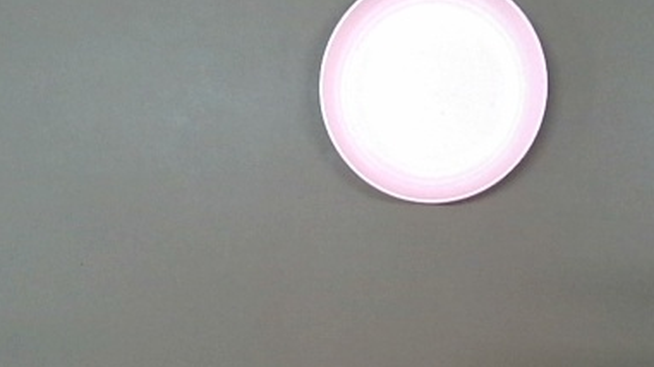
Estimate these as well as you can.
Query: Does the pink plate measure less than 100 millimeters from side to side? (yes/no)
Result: no
